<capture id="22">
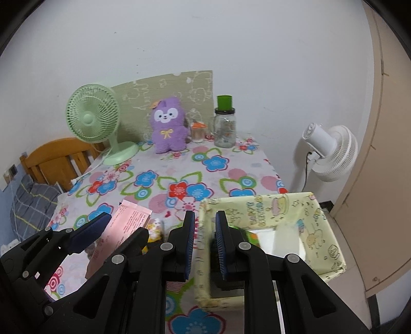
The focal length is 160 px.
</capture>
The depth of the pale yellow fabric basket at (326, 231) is 174 mm.
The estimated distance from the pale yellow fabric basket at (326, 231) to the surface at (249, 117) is 596 mm.
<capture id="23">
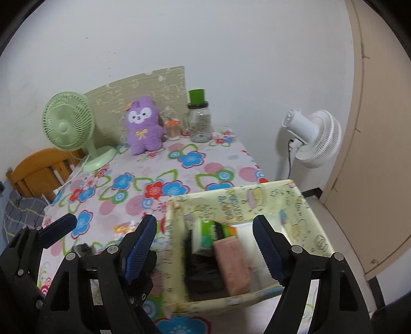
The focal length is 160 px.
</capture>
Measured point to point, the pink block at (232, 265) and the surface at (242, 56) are 704 mm apart.
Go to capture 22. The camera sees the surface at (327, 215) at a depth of 1081 mm.
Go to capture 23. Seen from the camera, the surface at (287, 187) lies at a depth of 232 mm.
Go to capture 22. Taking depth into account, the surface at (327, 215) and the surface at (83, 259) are 1629 mm apart.
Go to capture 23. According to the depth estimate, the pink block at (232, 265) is 191 mm from the camera.
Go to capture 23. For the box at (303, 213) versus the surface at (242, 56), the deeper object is the surface at (242, 56).
